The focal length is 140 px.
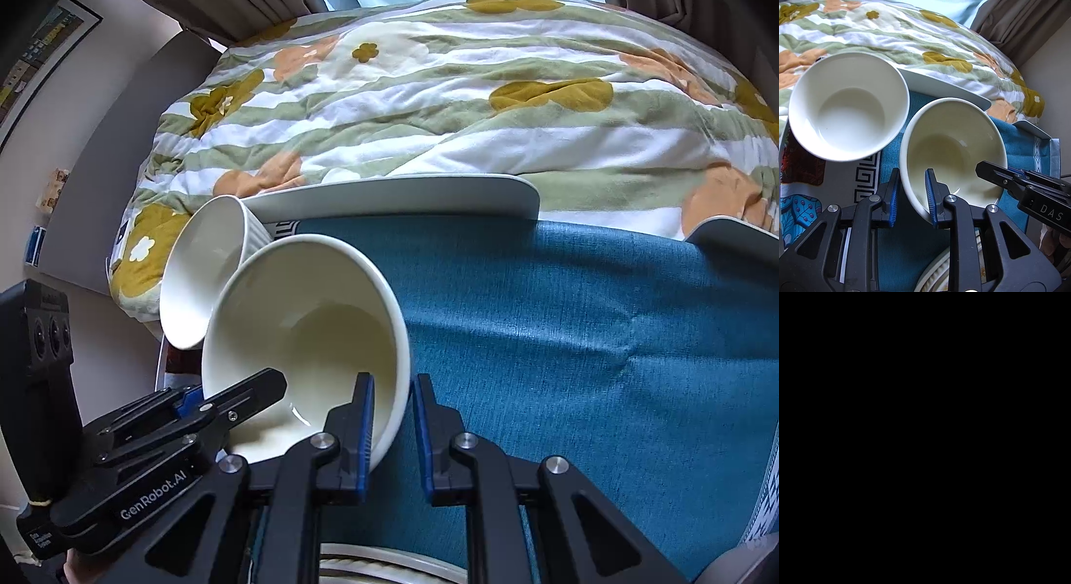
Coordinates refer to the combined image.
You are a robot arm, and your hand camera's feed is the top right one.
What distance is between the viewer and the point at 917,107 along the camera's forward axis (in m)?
0.173

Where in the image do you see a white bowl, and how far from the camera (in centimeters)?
(848,105), 13.6 centimeters

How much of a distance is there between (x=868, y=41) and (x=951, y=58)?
346 millimetres

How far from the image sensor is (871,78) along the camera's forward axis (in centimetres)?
12.7

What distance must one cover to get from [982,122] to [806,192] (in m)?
0.201

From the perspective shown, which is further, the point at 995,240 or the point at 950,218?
the point at 950,218

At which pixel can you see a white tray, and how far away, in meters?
(947, 86), 0.172 meters

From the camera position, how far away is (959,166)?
15.7cm

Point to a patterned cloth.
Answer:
(800, 202)

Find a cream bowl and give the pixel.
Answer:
(949, 143)

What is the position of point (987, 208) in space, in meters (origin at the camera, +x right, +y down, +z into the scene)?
(0.037, 0.036, 0.068)

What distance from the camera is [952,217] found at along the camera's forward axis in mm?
68

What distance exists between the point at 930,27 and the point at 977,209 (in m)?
0.790

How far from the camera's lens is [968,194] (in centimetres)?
14.0

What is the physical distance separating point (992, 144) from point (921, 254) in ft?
0.507

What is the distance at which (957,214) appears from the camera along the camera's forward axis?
65mm

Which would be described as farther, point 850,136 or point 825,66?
point 850,136

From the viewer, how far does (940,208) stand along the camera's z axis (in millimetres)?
74

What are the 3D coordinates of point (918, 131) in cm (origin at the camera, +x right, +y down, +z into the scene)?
(-0.6, -1.2, 12.0)

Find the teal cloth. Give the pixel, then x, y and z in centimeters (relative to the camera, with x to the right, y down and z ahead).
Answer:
(1023, 143), at (23.4, -0.1, 26.8)

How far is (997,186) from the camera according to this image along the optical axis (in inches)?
5.00

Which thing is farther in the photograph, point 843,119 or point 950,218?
point 843,119
